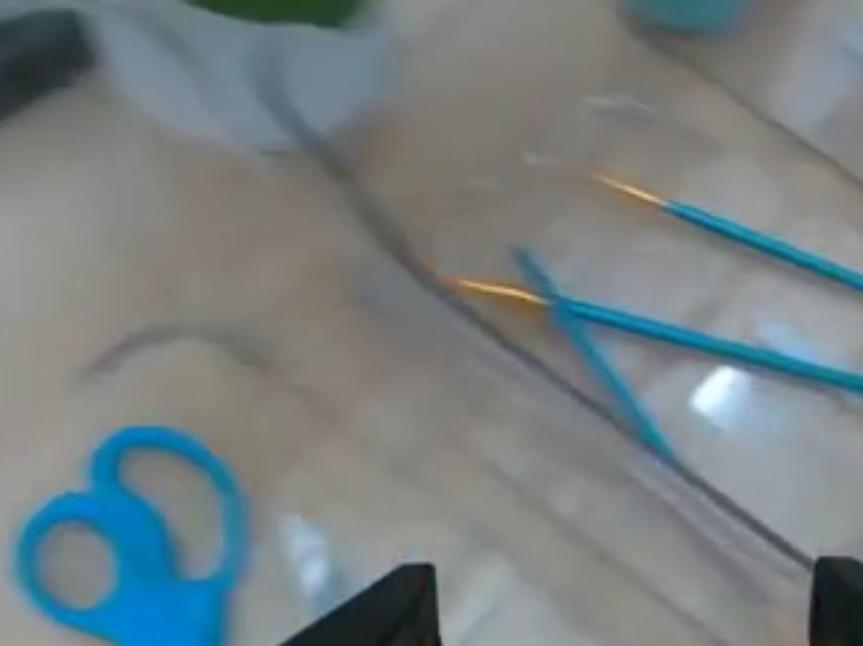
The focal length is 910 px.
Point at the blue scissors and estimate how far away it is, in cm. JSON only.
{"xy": [161, 613], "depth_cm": 23.5}
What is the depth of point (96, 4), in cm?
23.6
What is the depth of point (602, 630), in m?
0.249
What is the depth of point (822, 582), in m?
0.104
